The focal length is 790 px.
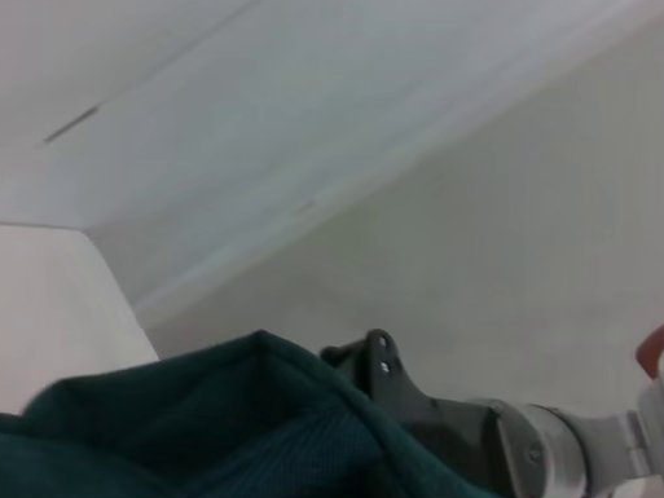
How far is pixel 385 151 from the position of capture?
1.273 metres

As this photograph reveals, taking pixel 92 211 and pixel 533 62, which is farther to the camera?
pixel 533 62

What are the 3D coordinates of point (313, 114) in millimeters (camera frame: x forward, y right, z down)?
(830, -19, -143)

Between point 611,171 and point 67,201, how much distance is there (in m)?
1.239

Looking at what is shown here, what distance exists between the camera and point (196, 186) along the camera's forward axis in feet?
2.779

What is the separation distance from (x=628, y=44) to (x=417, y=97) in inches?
30.64

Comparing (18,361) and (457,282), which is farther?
(457,282)

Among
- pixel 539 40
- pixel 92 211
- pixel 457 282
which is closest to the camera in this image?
pixel 92 211

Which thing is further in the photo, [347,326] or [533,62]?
[347,326]

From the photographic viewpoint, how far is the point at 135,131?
611 mm

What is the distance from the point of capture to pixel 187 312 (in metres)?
1.749

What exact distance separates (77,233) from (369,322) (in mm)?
1019

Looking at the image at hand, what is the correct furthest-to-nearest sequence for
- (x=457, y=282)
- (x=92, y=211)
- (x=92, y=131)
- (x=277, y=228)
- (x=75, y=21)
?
1. (x=457, y=282)
2. (x=277, y=228)
3. (x=92, y=211)
4. (x=92, y=131)
5. (x=75, y=21)

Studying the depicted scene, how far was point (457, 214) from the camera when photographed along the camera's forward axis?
1667 mm

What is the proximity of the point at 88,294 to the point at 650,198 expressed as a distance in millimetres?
1250

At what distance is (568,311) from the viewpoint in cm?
165.8

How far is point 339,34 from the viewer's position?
2.147 ft

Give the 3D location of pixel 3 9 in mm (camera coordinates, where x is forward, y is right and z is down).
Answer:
(378, -161, -117)

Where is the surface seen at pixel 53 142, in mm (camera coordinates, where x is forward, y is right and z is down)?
(549, -197, -75)

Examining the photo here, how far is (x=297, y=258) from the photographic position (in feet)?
5.627

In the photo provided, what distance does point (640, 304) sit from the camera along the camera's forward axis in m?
1.639

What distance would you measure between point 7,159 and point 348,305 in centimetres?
121.9

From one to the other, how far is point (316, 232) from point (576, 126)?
22.60 inches
